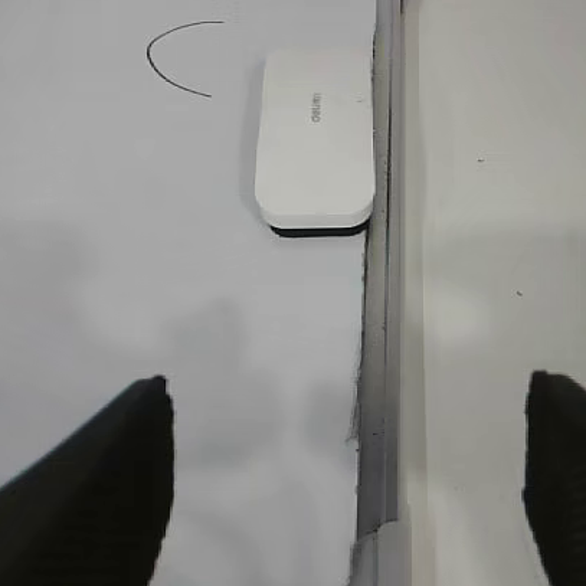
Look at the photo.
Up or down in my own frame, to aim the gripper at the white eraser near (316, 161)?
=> Down.
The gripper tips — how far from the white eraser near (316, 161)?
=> 28.1 centimeters.
